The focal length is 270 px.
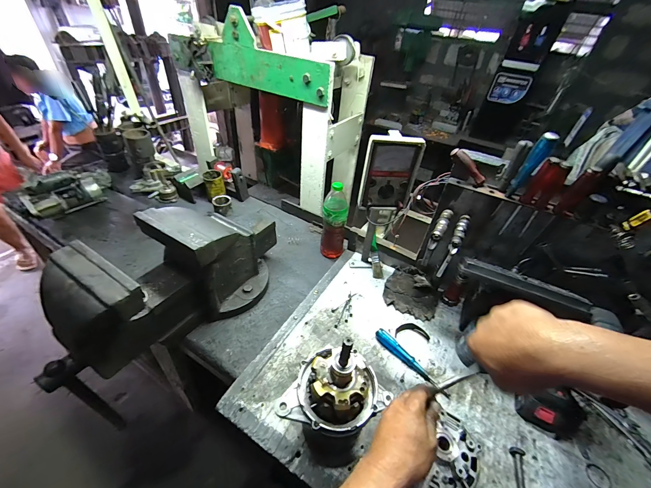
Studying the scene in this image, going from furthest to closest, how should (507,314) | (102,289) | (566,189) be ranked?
(566,189)
(102,289)
(507,314)

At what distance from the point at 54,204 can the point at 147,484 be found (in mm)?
1079

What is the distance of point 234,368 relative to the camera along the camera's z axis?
25.02 inches

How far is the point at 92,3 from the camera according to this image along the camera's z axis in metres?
0.938

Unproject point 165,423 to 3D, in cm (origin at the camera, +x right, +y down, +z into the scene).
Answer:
(-66.3, 74.7, 113.7)

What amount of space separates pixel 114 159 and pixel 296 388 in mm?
1295

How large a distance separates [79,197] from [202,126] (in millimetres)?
569

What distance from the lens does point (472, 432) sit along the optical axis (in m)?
0.548

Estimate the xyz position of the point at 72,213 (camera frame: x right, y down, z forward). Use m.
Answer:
(-0.964, -0.117, 1.043)

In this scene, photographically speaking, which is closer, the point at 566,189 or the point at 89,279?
the point at 89,279

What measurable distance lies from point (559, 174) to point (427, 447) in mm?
500

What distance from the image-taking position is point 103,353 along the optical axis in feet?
1.634

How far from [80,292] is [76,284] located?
2.0cm

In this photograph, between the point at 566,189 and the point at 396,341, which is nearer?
the point at 566,189

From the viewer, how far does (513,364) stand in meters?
0.274

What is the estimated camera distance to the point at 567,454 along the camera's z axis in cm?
52.8

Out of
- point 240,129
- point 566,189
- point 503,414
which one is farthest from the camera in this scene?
point 240,129

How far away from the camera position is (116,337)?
1.649ft

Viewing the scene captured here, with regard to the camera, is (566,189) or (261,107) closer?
(566,189)

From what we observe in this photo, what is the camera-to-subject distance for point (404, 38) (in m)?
2.291

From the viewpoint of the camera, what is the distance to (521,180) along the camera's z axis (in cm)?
54.1

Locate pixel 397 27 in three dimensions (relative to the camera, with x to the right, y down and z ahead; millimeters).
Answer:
(593, -1803, 2275)

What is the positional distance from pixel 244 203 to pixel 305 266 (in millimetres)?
431
